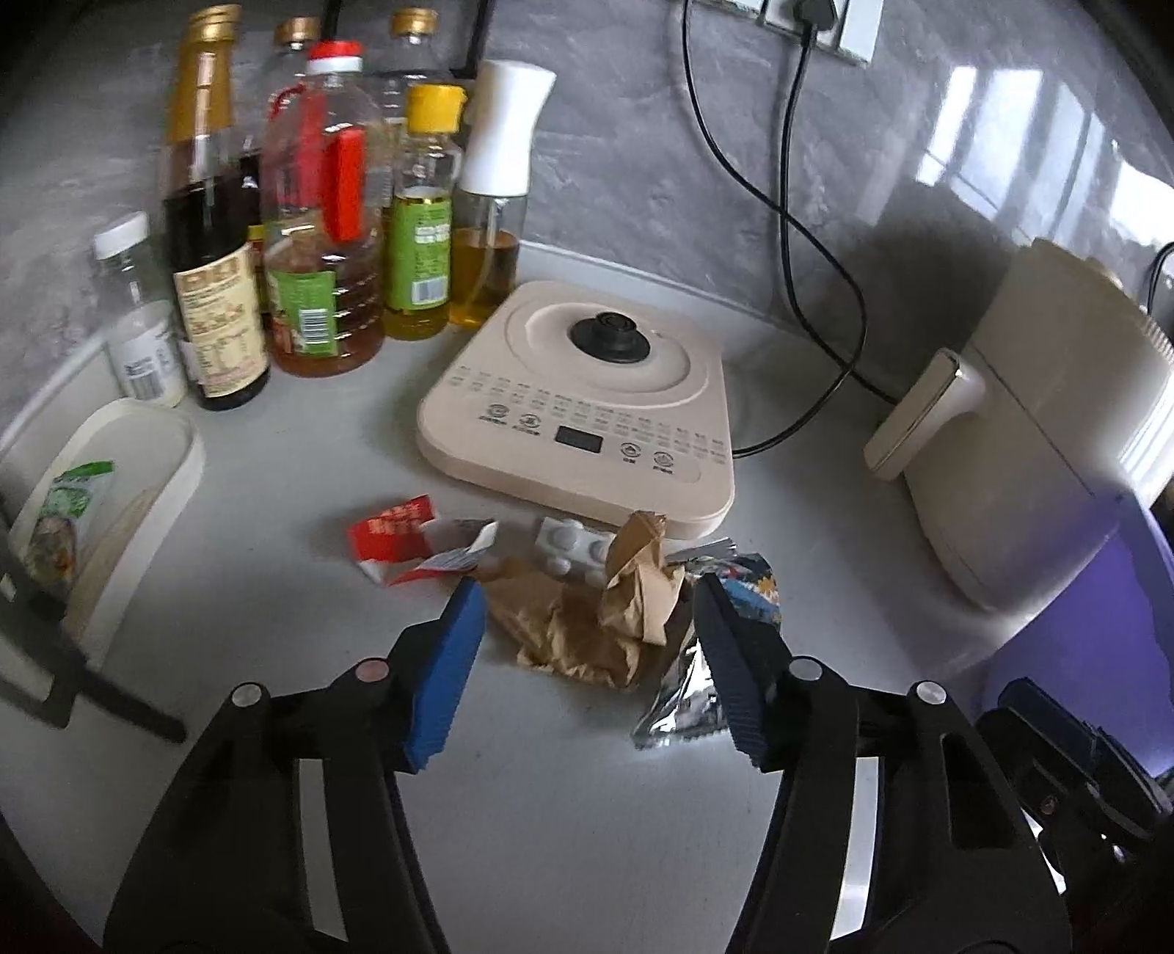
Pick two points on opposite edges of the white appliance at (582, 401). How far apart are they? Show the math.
Actual span ≈ 16.7 cm
Opposite edges: (451, 365), (729, 443)
Span in the image = √((729 - 451)² + (443 - 365)²) = 289 px
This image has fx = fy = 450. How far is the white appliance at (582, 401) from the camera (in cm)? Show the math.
Distance from the camera = focal length × actual span / span in the image = 450 × 16.7 / 289 = 26.0 cm
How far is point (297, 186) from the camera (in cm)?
17.4
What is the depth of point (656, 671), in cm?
16.6
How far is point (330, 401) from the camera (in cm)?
24.7
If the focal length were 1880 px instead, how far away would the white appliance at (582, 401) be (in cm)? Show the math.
Distance from the camera = focal length × actual span / span in the image = 1880 × 16.7 / 289 = 108.6 cm
